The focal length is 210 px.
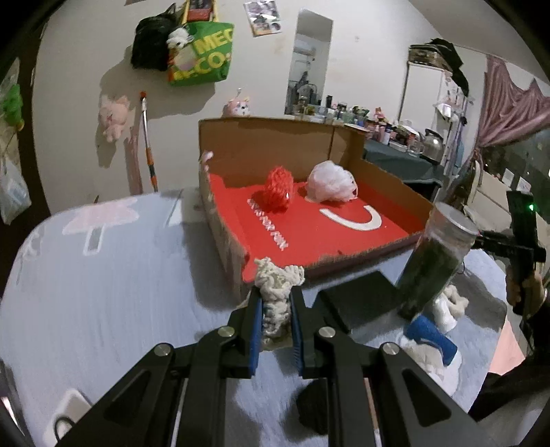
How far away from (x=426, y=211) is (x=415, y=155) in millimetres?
1277

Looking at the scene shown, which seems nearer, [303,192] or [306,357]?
[306,357]

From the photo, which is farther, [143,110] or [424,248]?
[143,110]

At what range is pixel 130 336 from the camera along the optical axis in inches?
5.64

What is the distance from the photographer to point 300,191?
414 mm

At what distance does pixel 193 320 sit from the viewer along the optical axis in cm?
17.3

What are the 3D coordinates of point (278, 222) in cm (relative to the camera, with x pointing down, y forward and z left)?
(-2.4, 31.2, -0.4)

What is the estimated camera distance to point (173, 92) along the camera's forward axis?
0.873m

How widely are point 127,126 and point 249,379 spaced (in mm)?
1323

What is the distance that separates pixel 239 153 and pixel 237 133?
38mm

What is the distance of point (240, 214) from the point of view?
1.054 ft

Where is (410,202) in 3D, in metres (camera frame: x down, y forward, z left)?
(-0.071, 0.344, -0.260)

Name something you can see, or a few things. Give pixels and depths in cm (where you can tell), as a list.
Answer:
- white mesh puff [332, 186]
- cardboard box [275, 144]: 37.8 cm
- dark tea jar [433, 261]: 15.9 cm
- red mesh puff [279, 189]
- worktop [103, 292]: 16.9 cm

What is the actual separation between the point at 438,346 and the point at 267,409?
0.603 feet

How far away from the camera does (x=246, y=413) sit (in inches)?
4.53

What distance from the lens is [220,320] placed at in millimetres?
179

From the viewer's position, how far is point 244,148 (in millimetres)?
358

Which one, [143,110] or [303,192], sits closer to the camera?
[303,192]
